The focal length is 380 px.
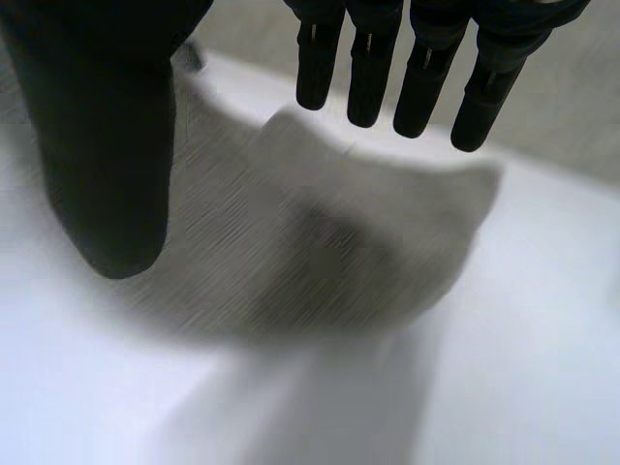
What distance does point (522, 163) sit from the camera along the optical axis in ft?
2.032

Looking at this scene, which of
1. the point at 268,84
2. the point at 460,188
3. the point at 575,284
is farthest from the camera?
the point at 268,84

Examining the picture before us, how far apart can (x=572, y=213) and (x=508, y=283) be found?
21.9cm

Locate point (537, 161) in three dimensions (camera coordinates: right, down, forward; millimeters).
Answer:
(381, -113, 626)

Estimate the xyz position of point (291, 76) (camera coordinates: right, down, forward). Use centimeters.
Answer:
(-3.2, -31.3, 77.8)

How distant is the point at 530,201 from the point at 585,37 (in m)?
0.269

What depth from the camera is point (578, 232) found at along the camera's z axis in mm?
421

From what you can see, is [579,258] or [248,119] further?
[248,119]

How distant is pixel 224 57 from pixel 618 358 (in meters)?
0.838

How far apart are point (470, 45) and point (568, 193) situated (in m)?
0.277

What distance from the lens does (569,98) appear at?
0.572 m

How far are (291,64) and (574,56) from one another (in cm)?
48.3

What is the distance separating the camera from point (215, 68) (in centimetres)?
73.3

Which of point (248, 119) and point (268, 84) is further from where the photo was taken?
point (268, 84)

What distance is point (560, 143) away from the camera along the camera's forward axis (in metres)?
0.601

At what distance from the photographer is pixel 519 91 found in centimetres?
59.9

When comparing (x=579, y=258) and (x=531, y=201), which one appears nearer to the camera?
(x=579, y=258)

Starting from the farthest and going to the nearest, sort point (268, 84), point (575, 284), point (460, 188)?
point (268, 84)
point (460, 188)
point (575, 284)

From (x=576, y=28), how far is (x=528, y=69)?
0.073 m

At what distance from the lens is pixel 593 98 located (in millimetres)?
557

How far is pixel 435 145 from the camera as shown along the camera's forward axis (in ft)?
1.952

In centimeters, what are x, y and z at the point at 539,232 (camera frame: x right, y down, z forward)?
(24.7, 0.4, 40.2)

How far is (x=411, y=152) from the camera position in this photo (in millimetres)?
538
